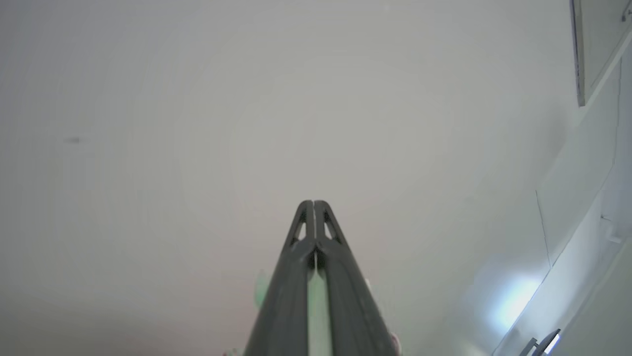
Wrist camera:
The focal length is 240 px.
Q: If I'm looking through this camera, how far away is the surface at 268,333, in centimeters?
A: 5.2 cm
